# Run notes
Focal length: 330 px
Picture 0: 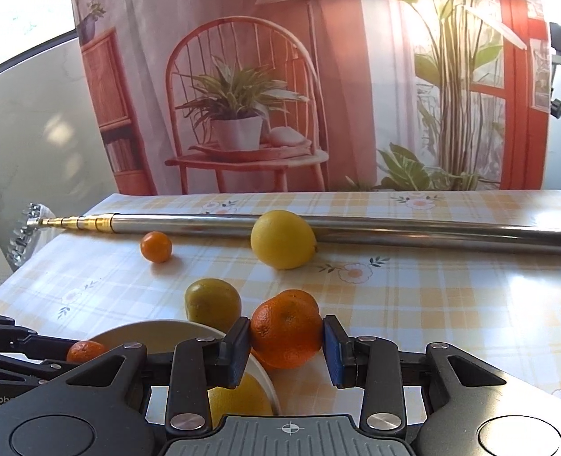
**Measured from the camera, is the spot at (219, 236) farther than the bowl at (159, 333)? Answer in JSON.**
{"answer": true}

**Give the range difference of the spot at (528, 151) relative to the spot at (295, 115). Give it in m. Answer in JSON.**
{"answer_m": -0.184}

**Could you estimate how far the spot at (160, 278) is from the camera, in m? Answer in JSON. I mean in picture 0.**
{"answer_m": 0.343}

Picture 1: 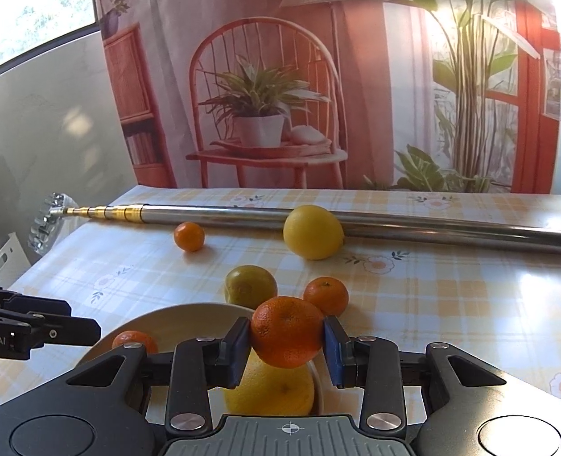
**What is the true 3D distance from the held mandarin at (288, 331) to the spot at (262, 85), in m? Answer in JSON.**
{"answer_m": 0.732}

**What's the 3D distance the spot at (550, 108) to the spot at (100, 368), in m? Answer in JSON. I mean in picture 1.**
{"answer_m": 0.783}

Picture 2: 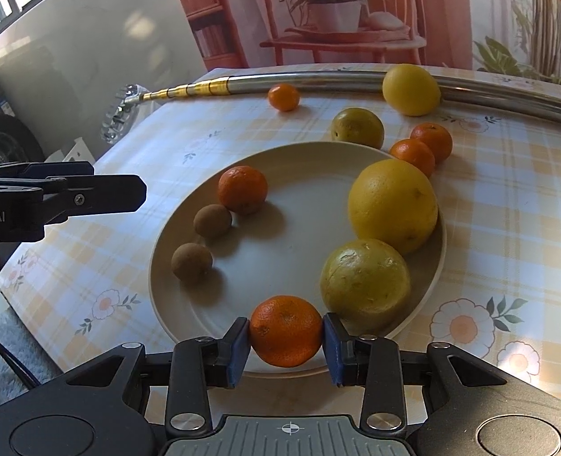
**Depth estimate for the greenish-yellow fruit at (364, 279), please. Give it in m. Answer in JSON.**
{"answer_m": 0.150}

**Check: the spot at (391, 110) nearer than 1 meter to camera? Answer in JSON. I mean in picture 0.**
{"answer": true}

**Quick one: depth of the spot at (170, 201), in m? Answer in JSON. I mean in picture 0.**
{"answer_m": 0.539}

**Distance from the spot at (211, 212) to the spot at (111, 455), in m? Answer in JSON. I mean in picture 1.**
{"answer_m": 0.400}

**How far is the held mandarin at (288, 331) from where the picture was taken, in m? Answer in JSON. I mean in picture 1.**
{"answer_m": 0.122}

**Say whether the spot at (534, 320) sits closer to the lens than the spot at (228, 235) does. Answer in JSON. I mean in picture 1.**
{"answer": true}

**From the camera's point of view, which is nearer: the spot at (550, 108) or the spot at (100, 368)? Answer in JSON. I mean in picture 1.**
{"answer": "spot at (100, 368)"}

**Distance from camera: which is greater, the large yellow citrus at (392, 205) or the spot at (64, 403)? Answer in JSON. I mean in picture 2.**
{"answer": "large yellow citrus at (392, 205)"}

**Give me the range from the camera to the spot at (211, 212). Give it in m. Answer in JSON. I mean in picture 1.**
{"answer_m": 0.431}

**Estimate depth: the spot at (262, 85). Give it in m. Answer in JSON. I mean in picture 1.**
{"answer_m": 0.747}

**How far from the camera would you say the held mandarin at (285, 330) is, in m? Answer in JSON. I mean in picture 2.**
{"answer_m": 0.120}

